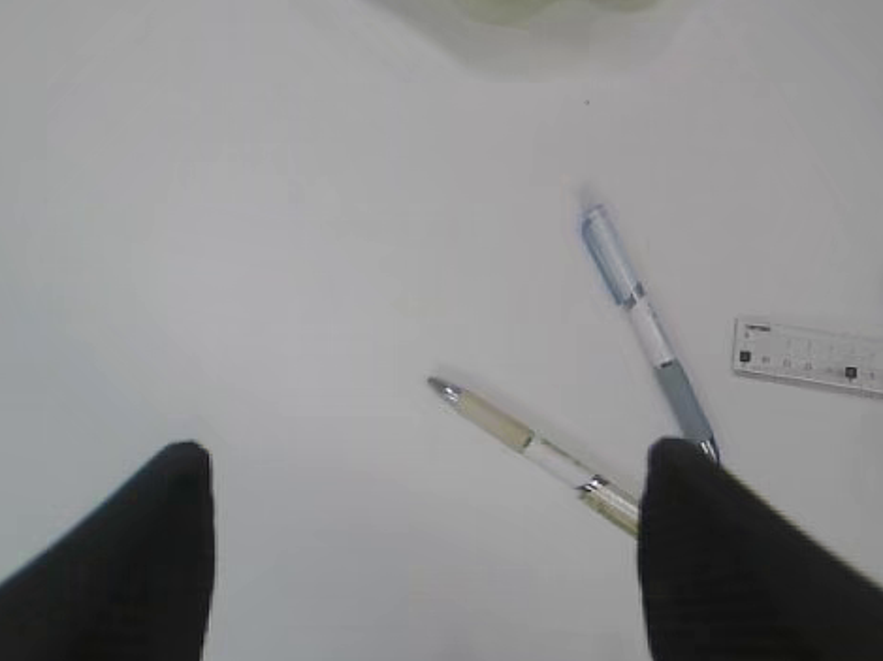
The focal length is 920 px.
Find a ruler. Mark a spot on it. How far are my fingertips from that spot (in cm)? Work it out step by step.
Where the fingertips would meet: pixel (426, 506), depth ≈ 12.0 cm
Ruler: pixel (874, 368), depth ≈ 46.2 cm
Ahead = object depth - fingertip depth = 46.2 - 12.0 = 34.2 cm
Right of the fingertips ≈ 22.8 cm
Down from the fingertips ≈ 2.1 cm
Total distance = sqrt(ahead^2 + right^2 + down^2) = sqrt(34.2^2 + 22.8^2 + 2.1^2) = 41.2 cm
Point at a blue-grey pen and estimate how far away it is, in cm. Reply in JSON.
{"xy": [603, 241], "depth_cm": 46.1}
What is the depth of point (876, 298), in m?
0.468
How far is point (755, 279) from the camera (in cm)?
46.8
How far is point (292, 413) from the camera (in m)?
0.450
